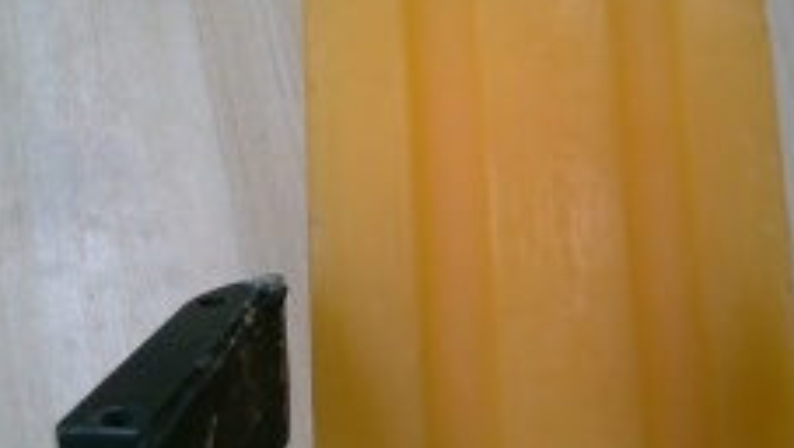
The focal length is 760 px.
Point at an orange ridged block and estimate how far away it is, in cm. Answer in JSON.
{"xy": [561, 442], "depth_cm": 10.2}
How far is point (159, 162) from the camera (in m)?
0.189
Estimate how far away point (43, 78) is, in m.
0.188
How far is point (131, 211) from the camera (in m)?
0.187
